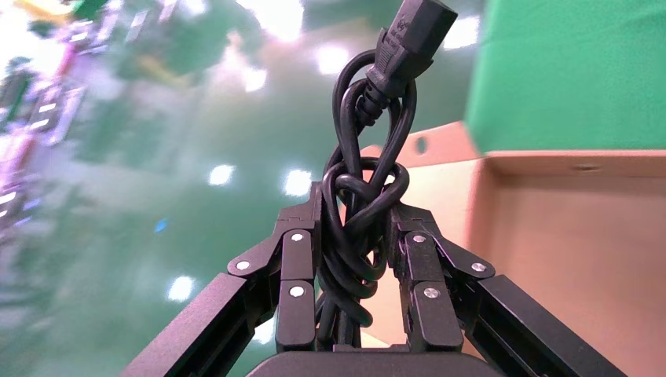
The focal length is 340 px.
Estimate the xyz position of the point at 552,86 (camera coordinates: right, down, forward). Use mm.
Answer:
(263, -129, 408)

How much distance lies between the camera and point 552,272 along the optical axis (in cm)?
34.9

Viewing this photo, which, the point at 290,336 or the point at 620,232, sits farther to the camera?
the point at 620,232

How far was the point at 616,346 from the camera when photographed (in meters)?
0.305

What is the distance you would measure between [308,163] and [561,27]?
0.413m

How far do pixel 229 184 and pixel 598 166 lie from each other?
639 mm

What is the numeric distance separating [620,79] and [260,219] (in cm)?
55.9

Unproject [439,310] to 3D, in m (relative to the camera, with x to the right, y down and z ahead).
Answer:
(0.028, 0.031, 0.090)

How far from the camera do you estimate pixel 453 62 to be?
19.55 inches

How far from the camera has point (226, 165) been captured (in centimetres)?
77.5

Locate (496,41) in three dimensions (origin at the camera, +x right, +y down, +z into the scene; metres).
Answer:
(0.225, -0.209, 0.468)

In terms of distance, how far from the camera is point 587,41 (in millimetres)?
400

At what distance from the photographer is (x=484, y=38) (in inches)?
18.87

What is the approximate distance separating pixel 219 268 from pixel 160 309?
8.81 inches

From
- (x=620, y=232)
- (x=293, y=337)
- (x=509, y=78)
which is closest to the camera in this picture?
(x=293, y=337)

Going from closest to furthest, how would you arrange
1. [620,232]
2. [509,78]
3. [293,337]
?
1. [293,337]
2. [620,232]
3. [509,78]

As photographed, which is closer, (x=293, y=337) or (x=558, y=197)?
(x=293, y=337)

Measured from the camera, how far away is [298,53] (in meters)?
0.727

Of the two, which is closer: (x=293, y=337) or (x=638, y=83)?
(x=293, y=337)

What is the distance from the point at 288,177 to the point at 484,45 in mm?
381

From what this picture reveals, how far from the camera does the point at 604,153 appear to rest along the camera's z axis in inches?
12.34

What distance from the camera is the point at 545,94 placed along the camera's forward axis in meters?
0.410

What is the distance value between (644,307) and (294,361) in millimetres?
372
